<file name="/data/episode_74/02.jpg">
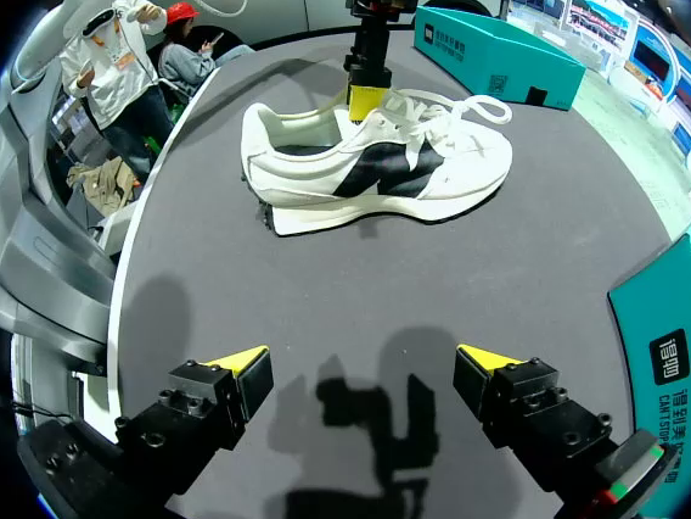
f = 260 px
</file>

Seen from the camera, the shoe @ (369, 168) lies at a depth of 203 millimeters.
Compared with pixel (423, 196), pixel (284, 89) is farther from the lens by 207 millimeters.
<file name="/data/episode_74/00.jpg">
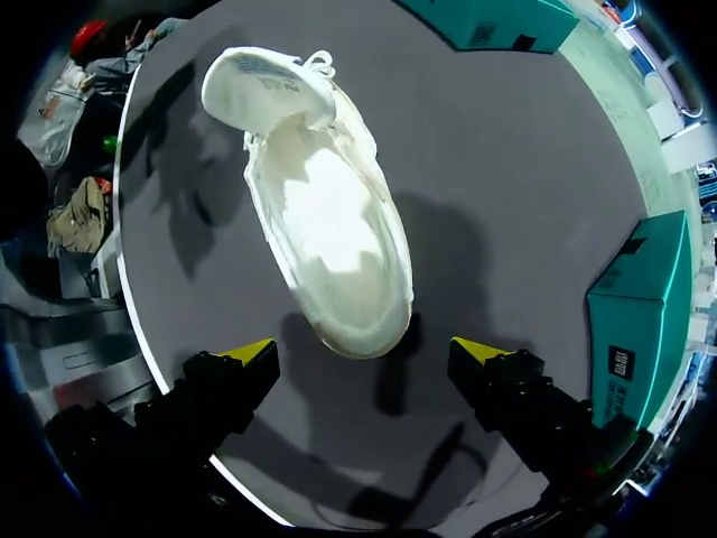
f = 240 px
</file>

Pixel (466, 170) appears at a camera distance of 228 millimeters.
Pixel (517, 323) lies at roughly 221 millimeters from the camera.
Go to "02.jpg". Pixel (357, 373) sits 196 millimeters from the camera.
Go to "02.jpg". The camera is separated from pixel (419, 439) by 163 millimeters.
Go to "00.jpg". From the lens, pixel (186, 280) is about 232 millimeters away.
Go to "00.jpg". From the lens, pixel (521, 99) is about 230 millimeters away.
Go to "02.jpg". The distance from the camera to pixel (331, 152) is 191 millimeters.
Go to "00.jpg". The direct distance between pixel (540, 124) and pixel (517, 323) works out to 274 millimeters.
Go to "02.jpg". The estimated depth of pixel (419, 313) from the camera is 213 millimeters.
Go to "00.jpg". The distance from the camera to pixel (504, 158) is 227 millimeters.
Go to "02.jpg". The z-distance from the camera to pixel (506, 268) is 220 millimeters.
